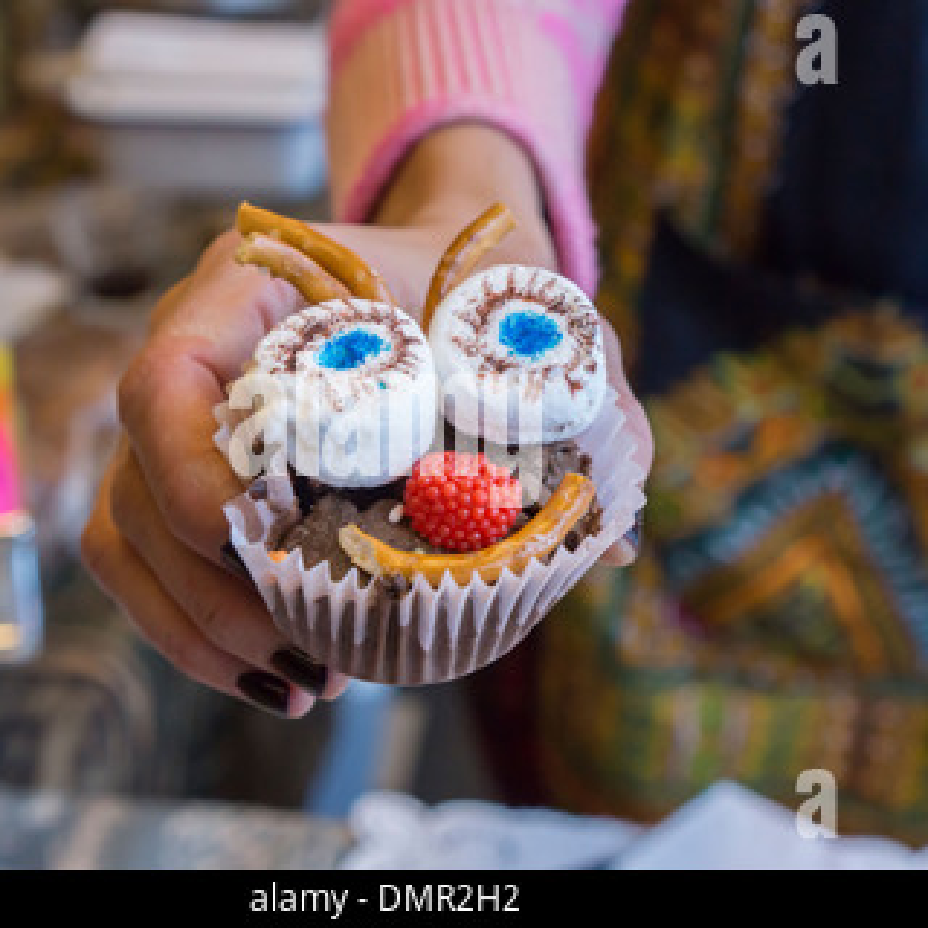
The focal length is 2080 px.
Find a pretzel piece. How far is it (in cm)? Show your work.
Pixel: (479, 561)
Opposite edges: (358, 566), (587, 511)
Apparent span = √((587 − 358)² + (566 − 511)²) = 236 px
Actual span ≈ 4.1 cm
Distance from the camera = focal length × actual span / apparent span = 2080 × 4.1 / 236 = 36.1 cm
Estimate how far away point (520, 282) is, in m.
0.38
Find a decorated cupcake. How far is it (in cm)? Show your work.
Pixel: (421, 456)
Opposite edges: (427, 682), (450, 247)
Apparent span = √((450 − 427)² + (682 − 247)²) = 436 px
Actual span ≈ 7.8 cm
Distance from the camera = focal length × actual span / apparent span = 2080 × 7.8 / 436 = 37.2 cm
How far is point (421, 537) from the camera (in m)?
0.37
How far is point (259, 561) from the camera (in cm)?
37.2
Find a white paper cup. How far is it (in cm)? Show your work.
Pixel: (421, 607)
Opposite edges: (271, 610), (633, 523)
Apparent span = √((633 − 271)² + (610 − 523)²) = 372 px
Actual span ≈ 6.7 cm
Distance from the camera = focal length × actual span / apparent span = 2080 × 6.7 / 372 = 37.5 cm
